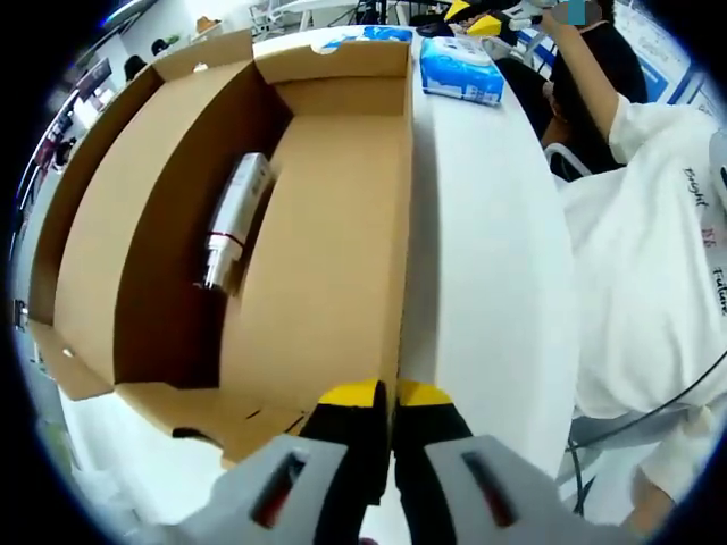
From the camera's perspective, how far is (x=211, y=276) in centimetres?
14.1

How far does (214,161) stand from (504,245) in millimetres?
253

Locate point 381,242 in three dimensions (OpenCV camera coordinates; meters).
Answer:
(0.001, -0.025, 0.175)

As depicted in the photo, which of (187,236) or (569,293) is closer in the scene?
(187,236)

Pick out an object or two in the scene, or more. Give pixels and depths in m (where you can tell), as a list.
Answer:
- brown cardboard shoe box [329, 260]: 0.173 m
- white wrapped roll [233, 220]: 0.149 m
- blue pack [459, 68]

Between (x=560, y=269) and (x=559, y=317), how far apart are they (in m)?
0.044

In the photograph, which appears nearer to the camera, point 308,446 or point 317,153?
point 308,446

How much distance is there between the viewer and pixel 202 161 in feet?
0.440

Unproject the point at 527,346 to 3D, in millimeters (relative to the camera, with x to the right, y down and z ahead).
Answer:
(115, 55, 155)

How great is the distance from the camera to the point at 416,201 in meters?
0.189

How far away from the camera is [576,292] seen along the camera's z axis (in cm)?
16.7

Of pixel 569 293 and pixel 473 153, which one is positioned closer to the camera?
pixel 569 293

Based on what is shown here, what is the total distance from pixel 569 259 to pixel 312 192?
24.5cm

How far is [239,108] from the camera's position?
6.05 inches

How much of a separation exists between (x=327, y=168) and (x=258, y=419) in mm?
202

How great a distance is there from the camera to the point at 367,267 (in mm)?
170

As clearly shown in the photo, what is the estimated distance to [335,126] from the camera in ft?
0.704

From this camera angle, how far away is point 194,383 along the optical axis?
0.131 meters
